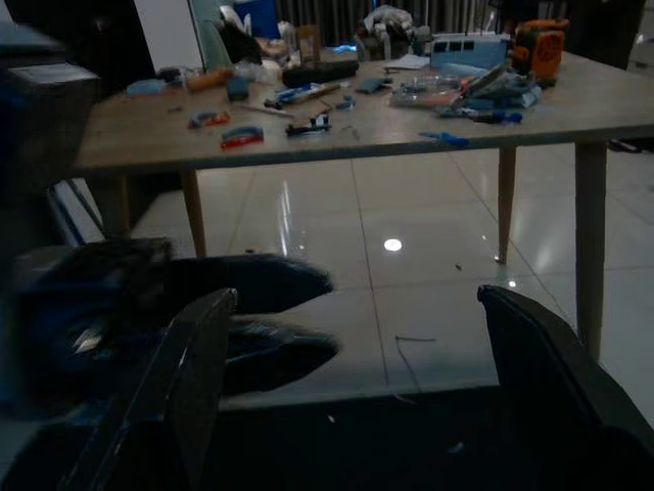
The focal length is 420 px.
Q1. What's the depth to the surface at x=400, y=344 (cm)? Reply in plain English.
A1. The surface at x=400, y=344 sits about 114.9 centimetres away.

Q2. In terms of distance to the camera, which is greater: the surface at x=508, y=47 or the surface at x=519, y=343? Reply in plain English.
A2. Probably the surface at x=508, y=47.

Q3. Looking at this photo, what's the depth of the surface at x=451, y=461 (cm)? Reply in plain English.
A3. Somewhere near 85.9 centimetres.

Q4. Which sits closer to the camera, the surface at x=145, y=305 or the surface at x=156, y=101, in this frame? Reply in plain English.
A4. The surface at x=145, y=305, I think.

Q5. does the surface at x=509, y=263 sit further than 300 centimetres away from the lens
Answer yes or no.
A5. No.

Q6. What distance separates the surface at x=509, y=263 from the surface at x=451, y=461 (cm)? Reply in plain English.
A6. Roughly 71.4 centimetres in a straight line.

